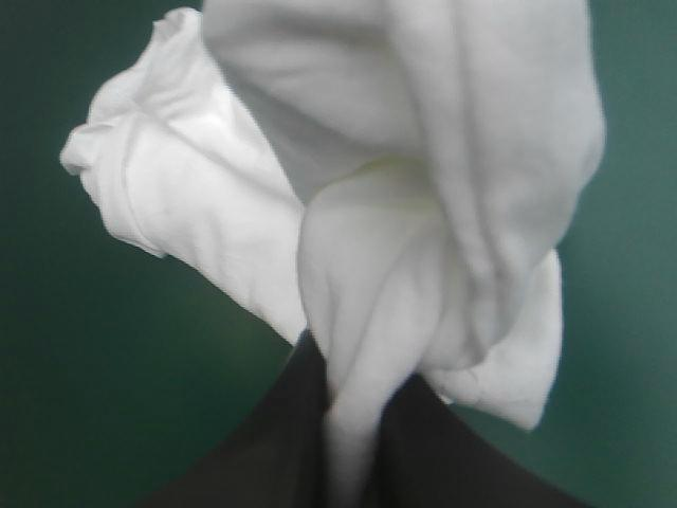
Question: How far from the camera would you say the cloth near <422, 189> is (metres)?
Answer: 0.115 meters

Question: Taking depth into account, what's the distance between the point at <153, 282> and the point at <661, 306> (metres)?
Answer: 0.272 meters

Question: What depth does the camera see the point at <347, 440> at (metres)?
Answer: 0.087 meters

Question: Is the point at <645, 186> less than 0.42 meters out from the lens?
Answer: yes

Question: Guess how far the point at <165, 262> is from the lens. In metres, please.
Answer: 0.325 meters

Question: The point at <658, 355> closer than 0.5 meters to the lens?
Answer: yes

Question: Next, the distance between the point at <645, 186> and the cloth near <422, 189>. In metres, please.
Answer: 0.166 meters

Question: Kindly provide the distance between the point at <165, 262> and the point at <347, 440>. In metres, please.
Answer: 0.261 meters

